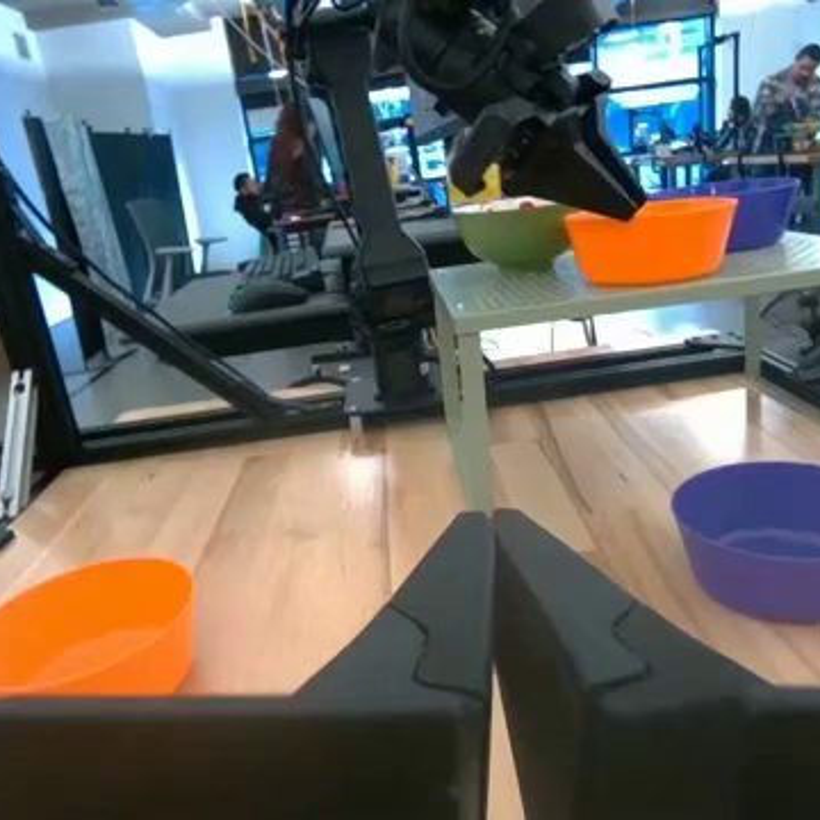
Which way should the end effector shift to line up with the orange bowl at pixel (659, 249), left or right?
right
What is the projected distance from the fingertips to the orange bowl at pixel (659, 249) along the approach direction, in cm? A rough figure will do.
39
